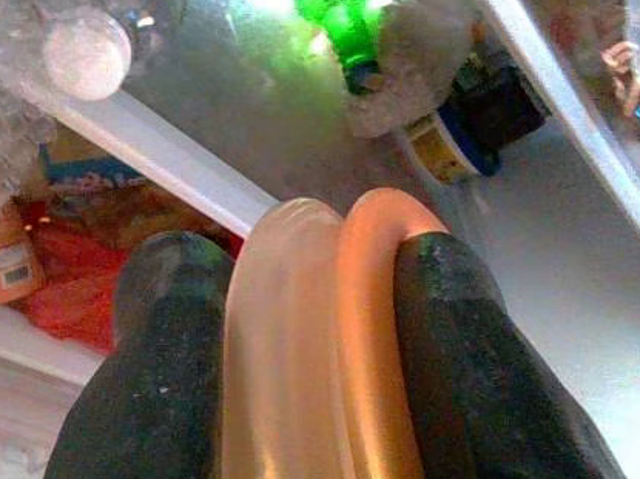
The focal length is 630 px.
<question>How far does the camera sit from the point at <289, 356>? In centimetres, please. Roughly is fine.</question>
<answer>8 cm</answer>
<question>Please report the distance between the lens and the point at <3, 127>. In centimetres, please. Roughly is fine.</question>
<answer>20 cm</answer>
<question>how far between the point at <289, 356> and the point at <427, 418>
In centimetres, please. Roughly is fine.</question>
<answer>2 cm</answer>
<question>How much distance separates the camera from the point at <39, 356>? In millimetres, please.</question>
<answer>433 mm</answer>
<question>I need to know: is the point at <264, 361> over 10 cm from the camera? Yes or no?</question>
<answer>no</answer>
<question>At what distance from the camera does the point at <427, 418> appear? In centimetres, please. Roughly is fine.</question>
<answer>7 cm</answer>
